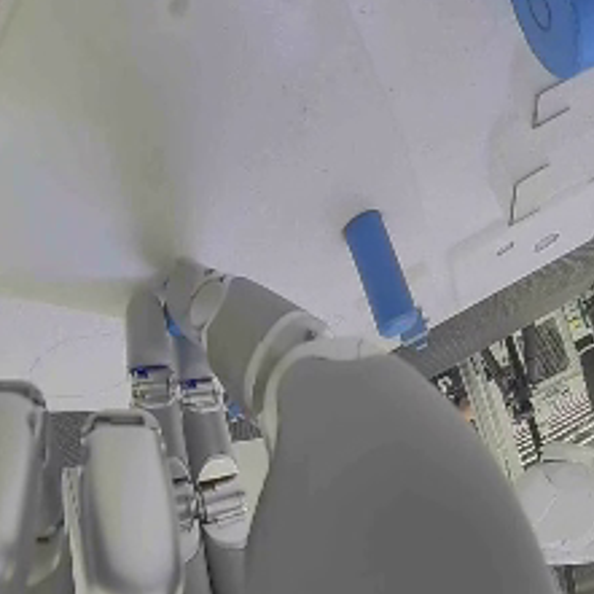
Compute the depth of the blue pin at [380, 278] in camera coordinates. 135 mm
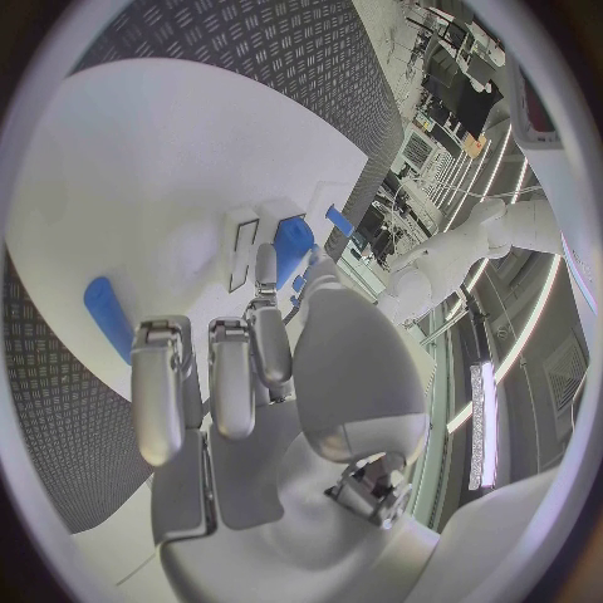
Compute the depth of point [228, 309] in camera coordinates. 179 mm
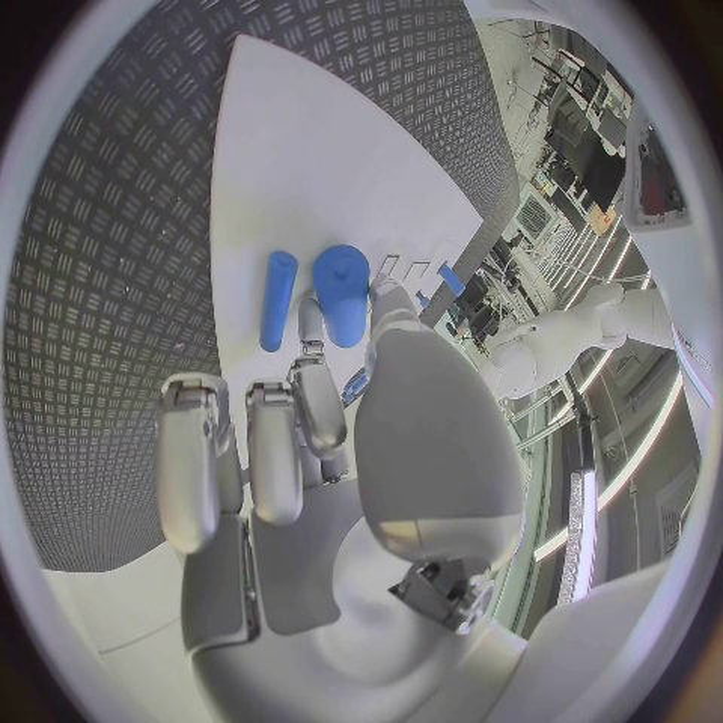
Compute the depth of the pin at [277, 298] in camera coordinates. 97 mm
